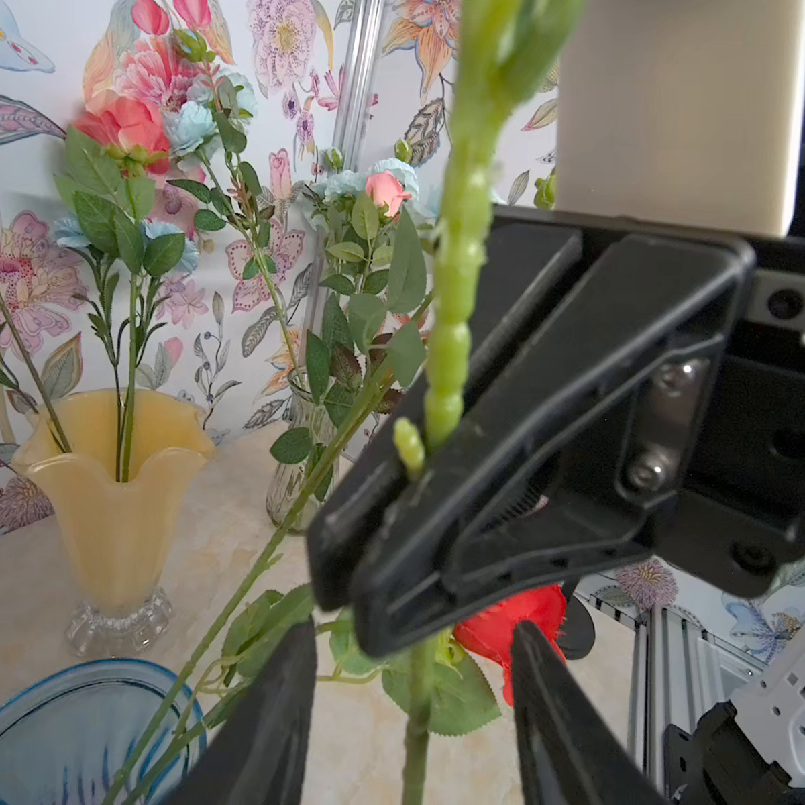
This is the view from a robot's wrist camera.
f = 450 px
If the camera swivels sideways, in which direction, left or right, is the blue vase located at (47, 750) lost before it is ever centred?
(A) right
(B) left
(A)
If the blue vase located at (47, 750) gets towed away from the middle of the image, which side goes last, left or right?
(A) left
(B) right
(B)
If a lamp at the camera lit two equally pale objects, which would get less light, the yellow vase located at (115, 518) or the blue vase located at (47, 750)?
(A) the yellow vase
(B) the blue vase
(A)
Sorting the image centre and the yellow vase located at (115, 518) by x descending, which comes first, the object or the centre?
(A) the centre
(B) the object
(A)
